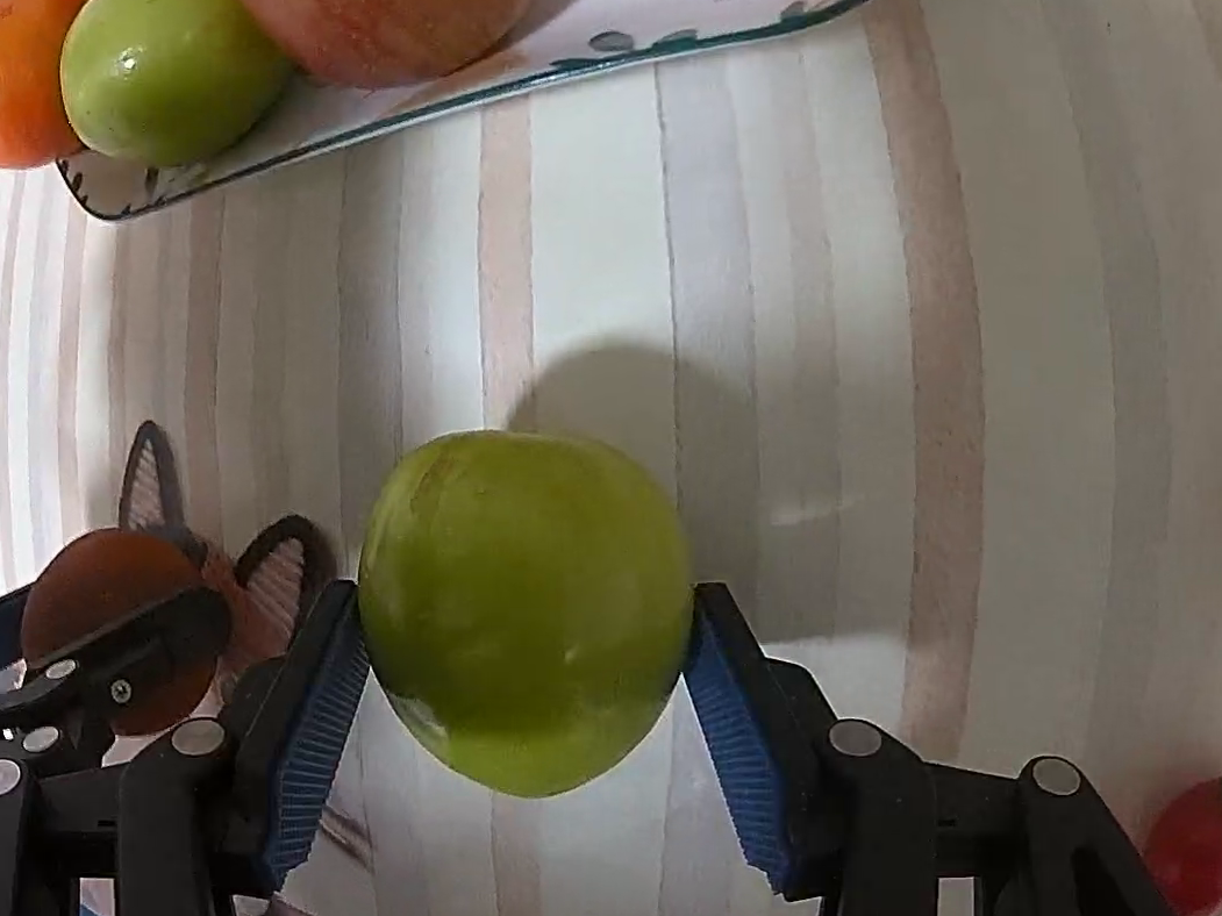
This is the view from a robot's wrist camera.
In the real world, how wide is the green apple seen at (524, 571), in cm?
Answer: Something like 4.7 centimetres.
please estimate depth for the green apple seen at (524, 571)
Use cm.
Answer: Roughly 8.8 centimetres from the viewpoint.
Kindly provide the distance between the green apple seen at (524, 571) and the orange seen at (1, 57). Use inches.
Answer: Straight line: 7.0 inches.
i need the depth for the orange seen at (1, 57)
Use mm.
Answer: 130 millimetres, roughly.
